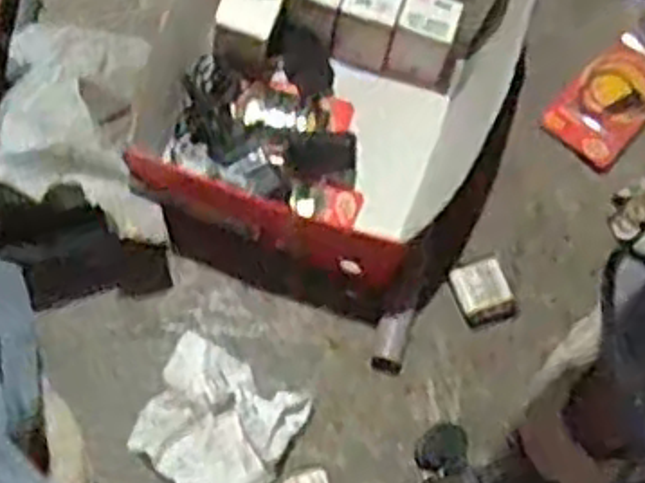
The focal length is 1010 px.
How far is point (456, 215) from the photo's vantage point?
0.810 m

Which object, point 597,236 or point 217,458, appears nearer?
point 217,458

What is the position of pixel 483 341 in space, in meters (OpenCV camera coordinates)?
(0.125, 0.078, 0.806)

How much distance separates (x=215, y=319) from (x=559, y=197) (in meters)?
0.309

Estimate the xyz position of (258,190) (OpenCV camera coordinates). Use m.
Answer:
(-0.048, -0.039, 0.759)

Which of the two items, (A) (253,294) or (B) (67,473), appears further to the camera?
(A) (253,294)

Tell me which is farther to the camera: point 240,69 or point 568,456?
point 240,69

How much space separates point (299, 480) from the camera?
2.454 ft

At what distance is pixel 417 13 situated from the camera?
0.811 meters

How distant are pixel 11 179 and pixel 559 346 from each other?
0.431 meters

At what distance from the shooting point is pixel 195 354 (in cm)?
77.9

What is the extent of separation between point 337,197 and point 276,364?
0.145 meters

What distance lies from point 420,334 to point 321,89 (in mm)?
226

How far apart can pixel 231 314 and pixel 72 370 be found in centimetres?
13.3

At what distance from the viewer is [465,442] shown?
0.784 meters

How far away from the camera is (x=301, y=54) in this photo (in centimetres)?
86.7

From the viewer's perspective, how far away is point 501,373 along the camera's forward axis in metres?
0.796

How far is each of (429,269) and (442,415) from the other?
0.112m

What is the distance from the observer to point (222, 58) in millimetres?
839

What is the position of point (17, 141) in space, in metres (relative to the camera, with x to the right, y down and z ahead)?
(-0.223, -0.073, 0.718)

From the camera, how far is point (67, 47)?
29.91 inches
